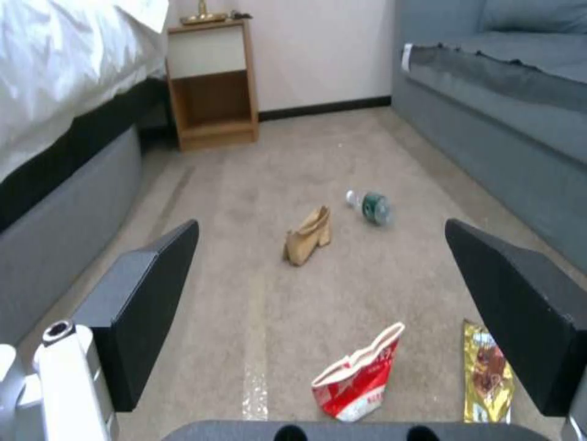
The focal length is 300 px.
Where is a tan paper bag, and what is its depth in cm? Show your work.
Location: (307, 235)
Opposite edges: (283, 257), (330, 220)
Span in pixels = √((330 − 283)² + (257 − 220)²) = 60 px
True span ≈ 16.0 cm
Distance = focal length × true span ÷ span in pixels = 300 × 16.0 ÷ 60 = 80.0 cm
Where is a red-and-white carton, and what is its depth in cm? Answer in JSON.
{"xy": [358, 381], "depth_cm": 46.0}
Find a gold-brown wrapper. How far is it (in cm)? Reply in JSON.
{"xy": [487, 383], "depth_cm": 47.2}
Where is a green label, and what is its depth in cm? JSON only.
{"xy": [372, 206], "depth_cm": 84.3}
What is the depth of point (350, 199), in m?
0.951
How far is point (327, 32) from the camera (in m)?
1.690
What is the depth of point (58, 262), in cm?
74.1
